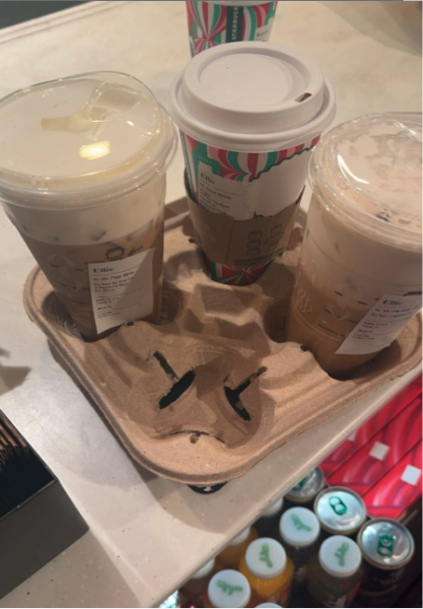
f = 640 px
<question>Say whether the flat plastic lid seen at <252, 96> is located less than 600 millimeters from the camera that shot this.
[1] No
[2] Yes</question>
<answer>[2] Yes</answer>
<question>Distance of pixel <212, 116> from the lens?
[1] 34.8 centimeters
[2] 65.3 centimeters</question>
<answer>[1] 34.8 centimeters</answer>
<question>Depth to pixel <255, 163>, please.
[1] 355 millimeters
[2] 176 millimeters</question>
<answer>[1] 355 millimeters</answer>
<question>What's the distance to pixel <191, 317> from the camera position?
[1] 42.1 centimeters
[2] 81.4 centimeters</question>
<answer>[1] 42.1 centimeters</answer>
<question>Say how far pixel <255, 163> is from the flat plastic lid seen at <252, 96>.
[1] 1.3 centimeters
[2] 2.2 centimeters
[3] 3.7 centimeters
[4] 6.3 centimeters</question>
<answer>[3] 3.7 centimeters</answer>
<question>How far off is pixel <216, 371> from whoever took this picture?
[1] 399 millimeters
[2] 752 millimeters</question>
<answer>[1] 399 millimeters</answer>
